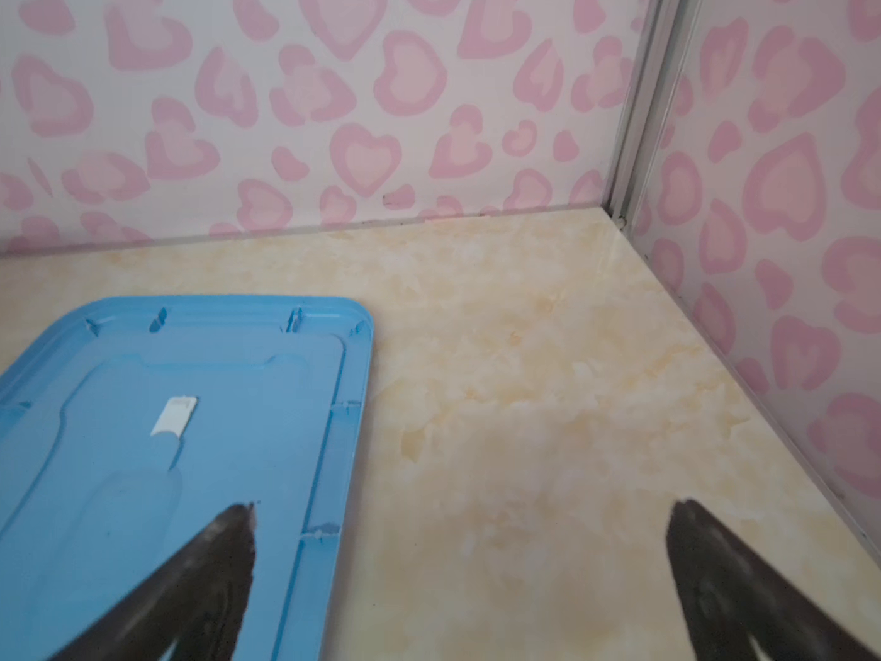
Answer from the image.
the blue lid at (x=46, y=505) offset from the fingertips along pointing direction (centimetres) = 10
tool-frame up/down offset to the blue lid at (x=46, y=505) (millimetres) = 120 down
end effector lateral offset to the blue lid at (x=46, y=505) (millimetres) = 228 to the left
